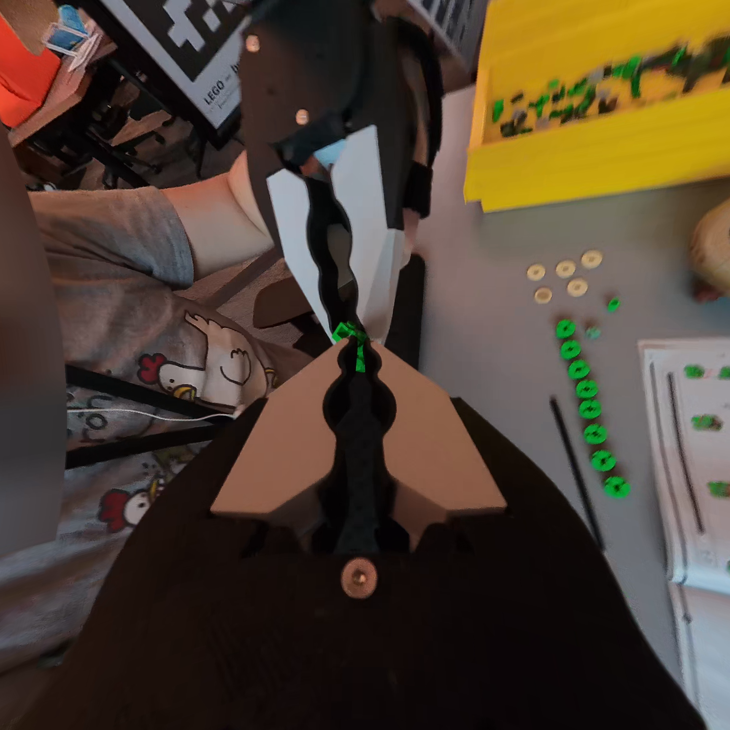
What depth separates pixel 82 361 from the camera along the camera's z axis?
27.1cm

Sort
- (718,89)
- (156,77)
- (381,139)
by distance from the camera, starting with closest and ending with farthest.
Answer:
(381,139) < (718,89) < (156,77)

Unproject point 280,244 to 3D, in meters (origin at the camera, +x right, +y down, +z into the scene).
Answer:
(-0.046, -0.066, 0.166)

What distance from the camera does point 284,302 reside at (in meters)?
0.611

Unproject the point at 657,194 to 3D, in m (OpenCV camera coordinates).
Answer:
(0.303, -0.176, 0.317)

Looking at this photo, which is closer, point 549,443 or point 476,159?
point 549,443

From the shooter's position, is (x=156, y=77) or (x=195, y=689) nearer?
(x=195, y=689)

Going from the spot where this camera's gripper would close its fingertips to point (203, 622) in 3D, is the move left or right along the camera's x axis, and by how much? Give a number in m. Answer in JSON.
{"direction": "left", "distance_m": 0.022}

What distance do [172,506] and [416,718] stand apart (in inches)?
2.22

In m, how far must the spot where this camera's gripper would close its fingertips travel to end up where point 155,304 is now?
0.295

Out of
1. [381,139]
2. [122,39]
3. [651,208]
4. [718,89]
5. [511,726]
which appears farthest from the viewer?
[122,39]

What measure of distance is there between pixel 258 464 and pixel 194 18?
28.05 inches

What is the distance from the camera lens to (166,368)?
1.032 feet

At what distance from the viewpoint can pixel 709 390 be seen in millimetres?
257

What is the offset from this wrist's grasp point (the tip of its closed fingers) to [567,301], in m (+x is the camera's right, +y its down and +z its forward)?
(0.214, -0.054, 0.169)

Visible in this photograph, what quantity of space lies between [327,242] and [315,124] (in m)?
0.051

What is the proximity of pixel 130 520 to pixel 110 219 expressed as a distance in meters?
0.282

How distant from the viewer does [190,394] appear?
12.75 inches

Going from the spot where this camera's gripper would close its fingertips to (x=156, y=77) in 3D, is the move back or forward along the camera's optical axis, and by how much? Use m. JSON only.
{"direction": "forward", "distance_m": 0.331}

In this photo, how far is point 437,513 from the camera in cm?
6.4

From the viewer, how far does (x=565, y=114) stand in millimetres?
380

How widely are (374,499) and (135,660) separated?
0.297 meters

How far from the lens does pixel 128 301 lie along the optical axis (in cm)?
31.0

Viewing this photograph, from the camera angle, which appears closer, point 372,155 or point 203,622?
point 203,622

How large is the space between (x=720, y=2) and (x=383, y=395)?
56.4 cm

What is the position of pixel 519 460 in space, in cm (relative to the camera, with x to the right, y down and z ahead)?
(3.8, 2.3, 7.5)

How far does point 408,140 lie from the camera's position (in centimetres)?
12.4
